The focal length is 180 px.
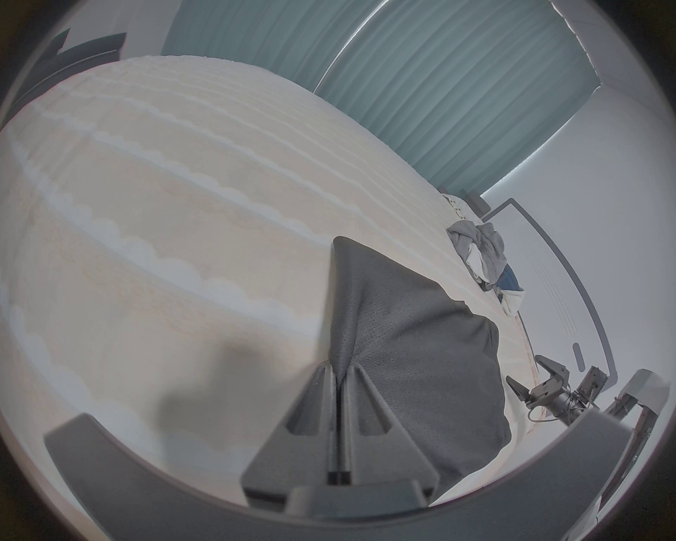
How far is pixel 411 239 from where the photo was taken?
28.4cm

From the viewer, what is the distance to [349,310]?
110 mm

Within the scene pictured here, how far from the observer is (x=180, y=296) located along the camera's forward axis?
7.3 centimetres

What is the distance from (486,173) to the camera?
49.76 inches

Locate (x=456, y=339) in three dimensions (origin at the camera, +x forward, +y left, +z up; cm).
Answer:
(17.7, -13.4, -7.8)

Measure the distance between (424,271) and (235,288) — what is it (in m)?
0.24

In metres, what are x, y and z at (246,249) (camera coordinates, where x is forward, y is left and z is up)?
(0.110, 0.059, 0.014)

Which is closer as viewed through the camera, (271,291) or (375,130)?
(271,291)

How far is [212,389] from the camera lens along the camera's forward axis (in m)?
0.06

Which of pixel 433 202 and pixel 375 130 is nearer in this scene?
pixel 433 202

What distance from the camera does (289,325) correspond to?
0.330 feet

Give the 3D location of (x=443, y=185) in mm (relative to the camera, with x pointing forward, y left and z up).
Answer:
(1471, -993, 803)

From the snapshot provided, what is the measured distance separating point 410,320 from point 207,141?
10.05 inches

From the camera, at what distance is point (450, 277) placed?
0.31 meters

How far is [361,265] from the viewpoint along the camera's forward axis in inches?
5.36

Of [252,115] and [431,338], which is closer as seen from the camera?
[431,338]

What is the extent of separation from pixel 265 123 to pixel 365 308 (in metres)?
0.30

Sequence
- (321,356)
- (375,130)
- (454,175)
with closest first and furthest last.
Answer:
(321,356), (375,130), (454,175)

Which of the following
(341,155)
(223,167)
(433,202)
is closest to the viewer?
(223,167)

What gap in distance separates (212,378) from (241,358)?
1.7cm

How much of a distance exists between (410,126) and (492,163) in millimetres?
845

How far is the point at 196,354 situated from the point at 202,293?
0.03 m

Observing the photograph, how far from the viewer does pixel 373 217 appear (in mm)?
238
